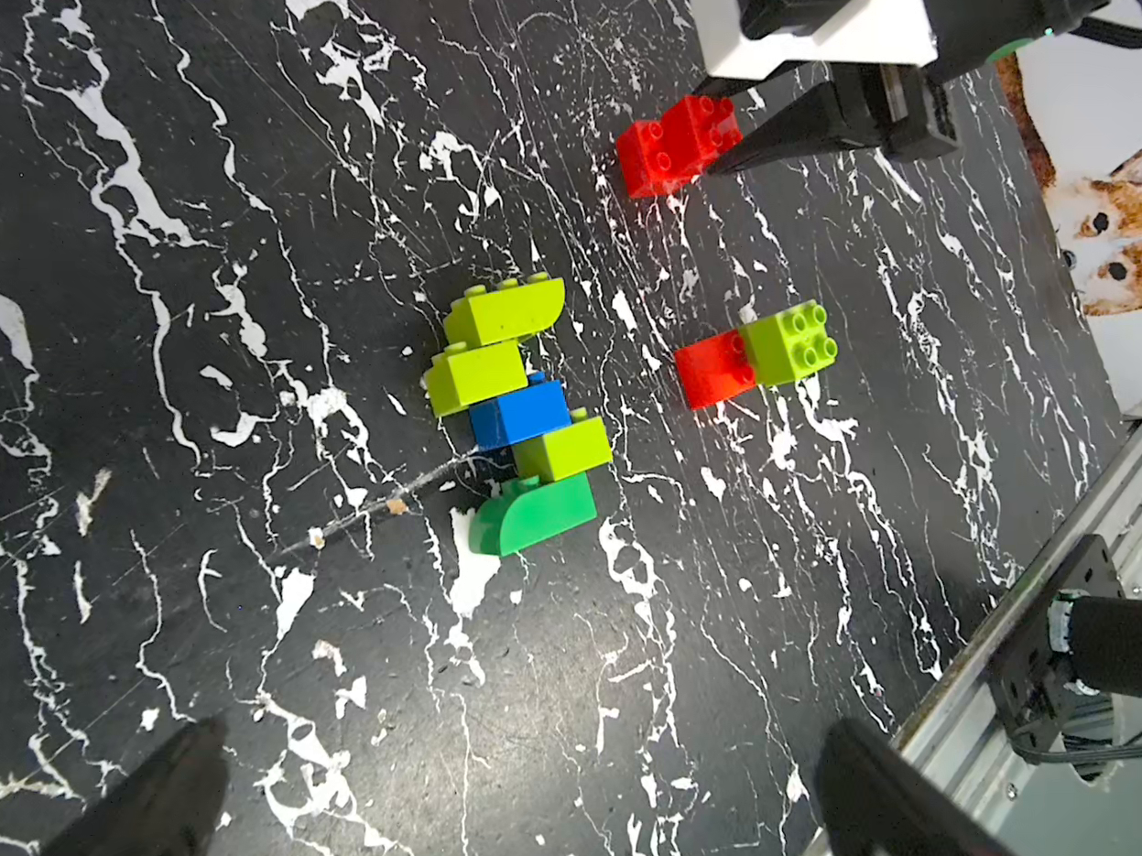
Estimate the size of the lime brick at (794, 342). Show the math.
Actual size ~ 3.7 cm
Opposite edges: (749, 359), (825, 332)
Size in the image = sqrt((825 - 749)**2 + (359 - 332)**2) = 81 px
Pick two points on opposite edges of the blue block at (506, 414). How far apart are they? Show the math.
Actual size ~ 4.0 cm
Opposite edges: (474, 425), (564, 395)
Size in the image = sqrt((564 - 474)**2 + (425 - 395)**2) = 95 px
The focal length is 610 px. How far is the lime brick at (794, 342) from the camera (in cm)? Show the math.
Distance from the camera = focal length * actual size / size in the image = 610 * 3.7 / 81 = 27.9 cm
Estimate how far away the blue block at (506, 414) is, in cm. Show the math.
Distance from the camera = focal length * actual size / size in the image = 610 * 4.0 / 95 = 25.7 cm
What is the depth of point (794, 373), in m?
0.290
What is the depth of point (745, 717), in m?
0.317
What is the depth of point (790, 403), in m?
0.367
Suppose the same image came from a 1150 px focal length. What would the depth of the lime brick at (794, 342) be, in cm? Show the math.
Distance from the camera = focal length * actual size / size in the image = 1150 * 3.7 / 81 = 52.5 cm
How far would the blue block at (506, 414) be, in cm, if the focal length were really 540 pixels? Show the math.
Distance from the camera = focal length * actual size / size in the image = 540 * 4.0 / 95 = 22.7 cm
